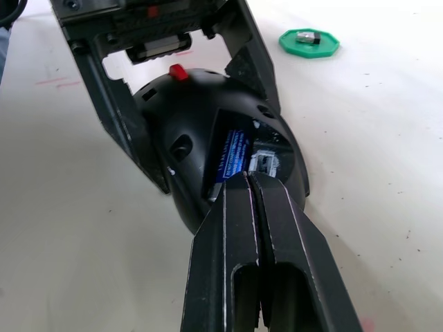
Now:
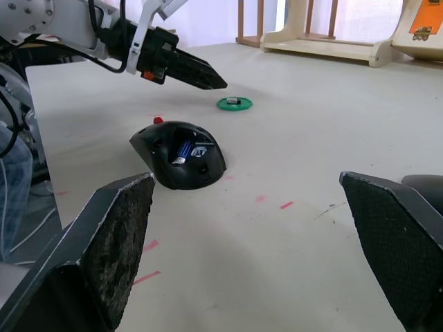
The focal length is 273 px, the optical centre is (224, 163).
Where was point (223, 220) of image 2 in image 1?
out of view
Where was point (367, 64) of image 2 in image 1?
out of view
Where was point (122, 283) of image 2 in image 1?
on the gripper
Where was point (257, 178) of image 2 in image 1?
[374, 242]
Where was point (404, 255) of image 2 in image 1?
on the gripper
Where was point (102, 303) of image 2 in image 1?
on the gripper
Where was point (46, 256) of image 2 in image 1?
on the gripper
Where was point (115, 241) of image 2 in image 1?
on the gripper
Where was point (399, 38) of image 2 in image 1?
out of view
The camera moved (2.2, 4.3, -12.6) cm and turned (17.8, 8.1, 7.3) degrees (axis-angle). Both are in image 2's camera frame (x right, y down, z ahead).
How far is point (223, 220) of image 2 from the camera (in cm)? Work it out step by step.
Same point in image 1: out of view, so can't triangulate
Depth ≈ 17.9 cm
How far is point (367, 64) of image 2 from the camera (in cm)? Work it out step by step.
Same point in image 1: out of view, so can't triangulate
Depth ≈ 59.0 cm
